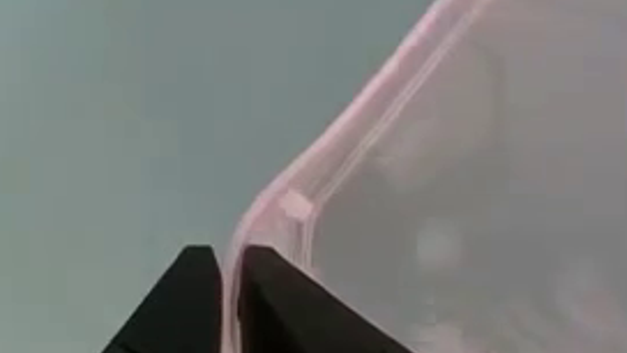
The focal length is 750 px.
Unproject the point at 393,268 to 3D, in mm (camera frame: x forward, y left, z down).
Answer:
(171, -17, 20)

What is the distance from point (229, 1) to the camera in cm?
16.7

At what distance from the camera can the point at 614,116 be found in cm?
17.3

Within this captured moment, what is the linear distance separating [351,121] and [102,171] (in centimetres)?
5.7

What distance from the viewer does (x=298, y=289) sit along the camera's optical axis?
89mm

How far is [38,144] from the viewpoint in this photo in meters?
0.16

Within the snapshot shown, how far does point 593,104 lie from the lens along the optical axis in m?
0.17

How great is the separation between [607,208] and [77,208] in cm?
11.6

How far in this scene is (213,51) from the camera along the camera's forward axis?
0.548 feet

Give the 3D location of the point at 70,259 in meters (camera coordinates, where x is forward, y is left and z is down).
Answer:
(0.165, 0.056, 0.019)

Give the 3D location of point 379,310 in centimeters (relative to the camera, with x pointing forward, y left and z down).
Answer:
(17.0, -1.4, 3.0)

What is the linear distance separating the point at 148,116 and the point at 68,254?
0.04 meters

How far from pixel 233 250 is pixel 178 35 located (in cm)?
5.0

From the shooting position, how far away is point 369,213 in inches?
6.71

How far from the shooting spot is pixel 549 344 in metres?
0.17

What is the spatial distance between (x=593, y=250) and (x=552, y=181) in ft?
0.06

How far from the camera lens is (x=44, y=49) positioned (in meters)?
0.16

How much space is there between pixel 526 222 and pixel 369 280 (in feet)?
0.12
